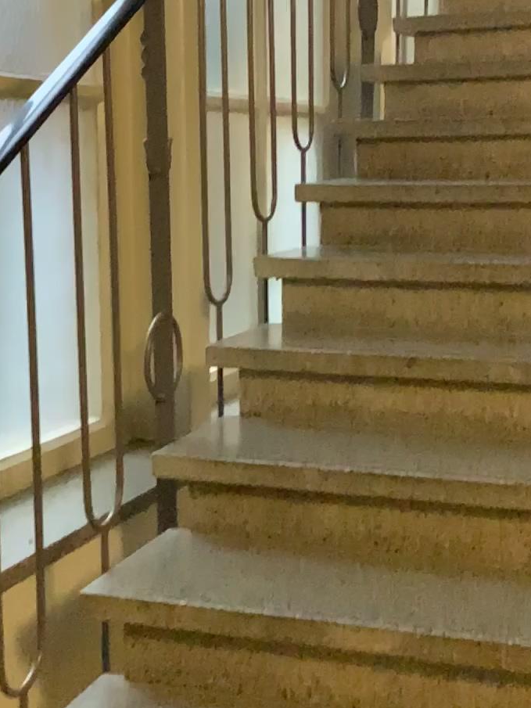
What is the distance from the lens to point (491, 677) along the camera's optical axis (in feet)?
6.38

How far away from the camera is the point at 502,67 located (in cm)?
373

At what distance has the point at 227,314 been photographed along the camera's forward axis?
10.3 ft

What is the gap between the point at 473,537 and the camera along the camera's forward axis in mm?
2256

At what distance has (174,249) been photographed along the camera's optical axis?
2.77 meters

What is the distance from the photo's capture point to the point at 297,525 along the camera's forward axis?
2366 millimetres

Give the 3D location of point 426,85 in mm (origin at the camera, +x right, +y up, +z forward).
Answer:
(486, 811, 3731)

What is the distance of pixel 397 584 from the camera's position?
85.9 inches

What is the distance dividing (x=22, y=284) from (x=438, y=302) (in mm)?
1094

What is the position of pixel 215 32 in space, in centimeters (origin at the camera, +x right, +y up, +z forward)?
(-13, 84, 322)

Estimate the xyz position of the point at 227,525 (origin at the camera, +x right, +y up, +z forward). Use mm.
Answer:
(-73, -328, 2395)

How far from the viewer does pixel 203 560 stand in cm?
233

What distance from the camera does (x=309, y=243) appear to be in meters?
3.09
